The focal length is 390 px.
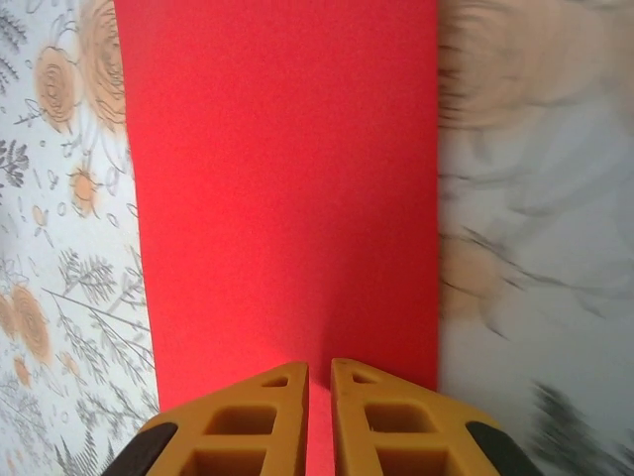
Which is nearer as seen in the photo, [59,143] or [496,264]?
[496,264]

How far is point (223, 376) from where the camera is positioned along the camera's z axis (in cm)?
12.0

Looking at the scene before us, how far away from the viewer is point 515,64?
6.1 centimetres

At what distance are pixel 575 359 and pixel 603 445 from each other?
0.052 ft

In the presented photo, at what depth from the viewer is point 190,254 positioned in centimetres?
11.7

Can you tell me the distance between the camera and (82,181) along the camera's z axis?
0.484 feet

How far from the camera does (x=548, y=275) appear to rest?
0.213ft

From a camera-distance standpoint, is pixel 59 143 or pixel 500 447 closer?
pixel 500 447

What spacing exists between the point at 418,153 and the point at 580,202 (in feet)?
0.089

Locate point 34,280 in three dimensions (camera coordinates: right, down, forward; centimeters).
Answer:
(-14.7, 2.2, 20.0)

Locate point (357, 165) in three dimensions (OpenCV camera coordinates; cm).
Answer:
(0.8, -1.5, 7.9)

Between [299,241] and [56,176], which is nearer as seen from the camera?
[299,241]

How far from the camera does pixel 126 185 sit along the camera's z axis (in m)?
0.131

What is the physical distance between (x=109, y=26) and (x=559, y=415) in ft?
0.494

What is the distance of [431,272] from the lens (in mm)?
76

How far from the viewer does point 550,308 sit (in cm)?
6.6
